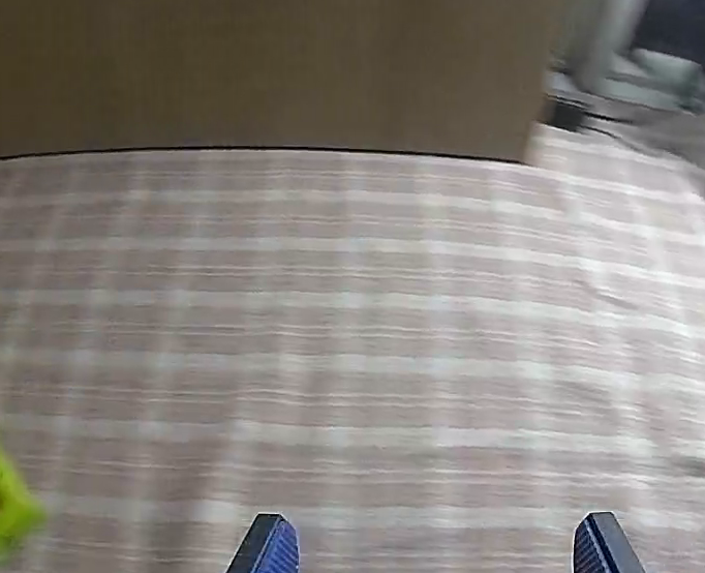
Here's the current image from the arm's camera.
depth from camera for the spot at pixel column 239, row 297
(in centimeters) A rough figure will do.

34 cm.

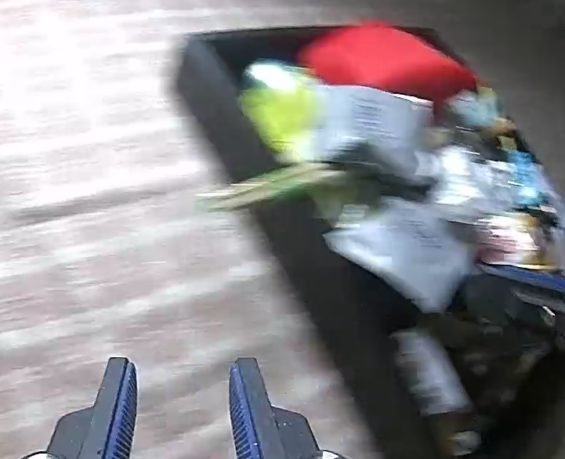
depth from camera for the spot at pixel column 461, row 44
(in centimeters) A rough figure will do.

63 cm.

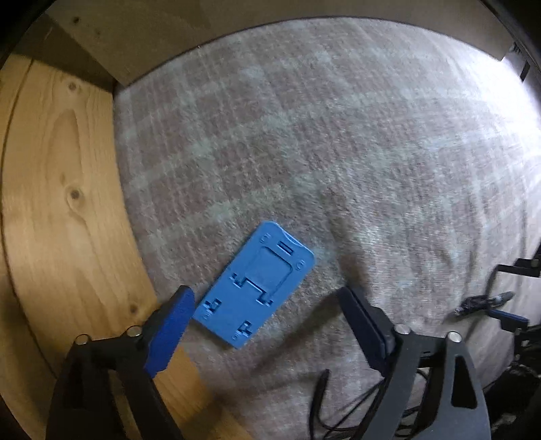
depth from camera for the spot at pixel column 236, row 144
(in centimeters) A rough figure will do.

11 cm.

